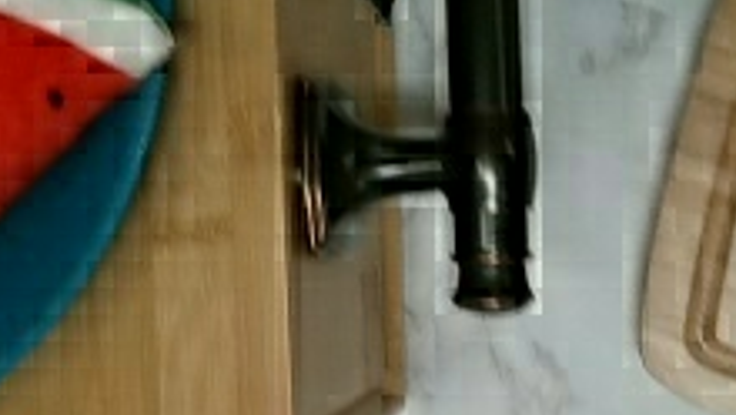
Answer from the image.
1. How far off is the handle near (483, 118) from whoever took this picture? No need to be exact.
29 cm
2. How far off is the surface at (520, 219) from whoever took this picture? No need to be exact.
29 cm
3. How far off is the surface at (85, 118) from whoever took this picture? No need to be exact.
24 cm
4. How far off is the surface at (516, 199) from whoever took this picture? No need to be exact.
29 cm
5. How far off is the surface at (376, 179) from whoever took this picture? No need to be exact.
29 cm
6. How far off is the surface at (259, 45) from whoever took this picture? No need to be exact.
26 cm
